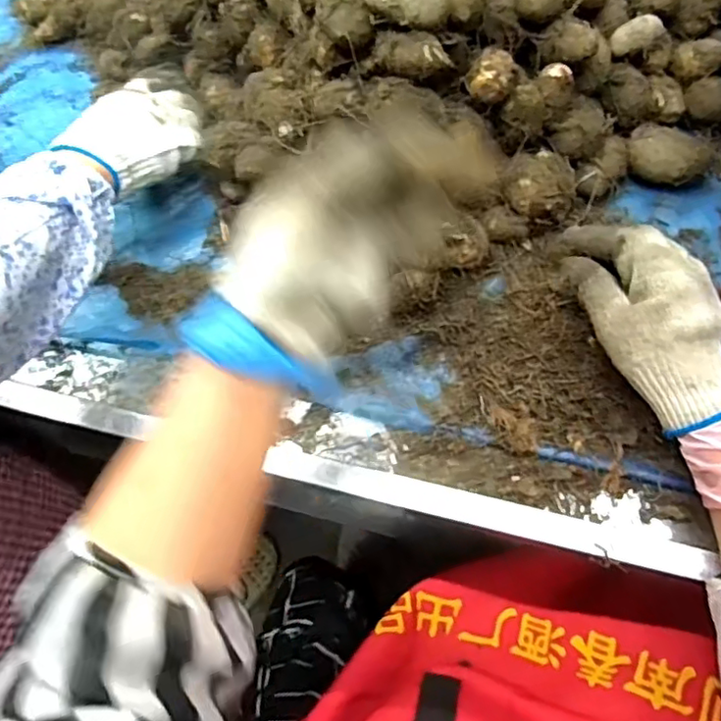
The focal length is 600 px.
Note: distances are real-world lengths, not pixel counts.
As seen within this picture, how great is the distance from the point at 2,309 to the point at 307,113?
247 mm

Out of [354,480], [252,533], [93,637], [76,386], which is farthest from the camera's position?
[76,386]

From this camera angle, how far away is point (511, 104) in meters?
0.447

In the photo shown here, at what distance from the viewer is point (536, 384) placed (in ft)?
1.451

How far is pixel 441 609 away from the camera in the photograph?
578mm

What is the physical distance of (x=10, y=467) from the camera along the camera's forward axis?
1.921ft

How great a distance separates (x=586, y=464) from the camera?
42.3 centimetres

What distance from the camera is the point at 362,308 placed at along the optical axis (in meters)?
0.324

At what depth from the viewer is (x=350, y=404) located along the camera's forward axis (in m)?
0.472

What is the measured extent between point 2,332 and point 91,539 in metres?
0.156

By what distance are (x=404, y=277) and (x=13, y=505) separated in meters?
0.409

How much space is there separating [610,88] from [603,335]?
0.796ft

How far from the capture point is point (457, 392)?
1.509ft

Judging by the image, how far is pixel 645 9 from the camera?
0.480m

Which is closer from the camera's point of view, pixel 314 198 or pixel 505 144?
pixel 314 198

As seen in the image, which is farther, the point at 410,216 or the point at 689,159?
the point at 689,159

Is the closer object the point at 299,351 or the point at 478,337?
the point at 299,351

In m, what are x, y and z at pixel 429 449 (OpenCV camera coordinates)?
(0.053, 0.062, 0.442)

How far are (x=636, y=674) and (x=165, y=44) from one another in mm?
704

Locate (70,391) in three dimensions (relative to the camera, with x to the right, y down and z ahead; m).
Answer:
(-0.228, 0.021, 0.510)

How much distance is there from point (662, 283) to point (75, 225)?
396mm

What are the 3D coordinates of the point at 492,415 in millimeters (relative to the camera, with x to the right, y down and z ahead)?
(100, 37, 441)

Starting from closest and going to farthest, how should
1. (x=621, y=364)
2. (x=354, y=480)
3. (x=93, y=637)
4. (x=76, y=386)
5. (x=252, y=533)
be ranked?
(x=93, y=637) < (x=252, y=533) < (x=621, y=364) < (x=354, y=480) < (x=76, y=386)
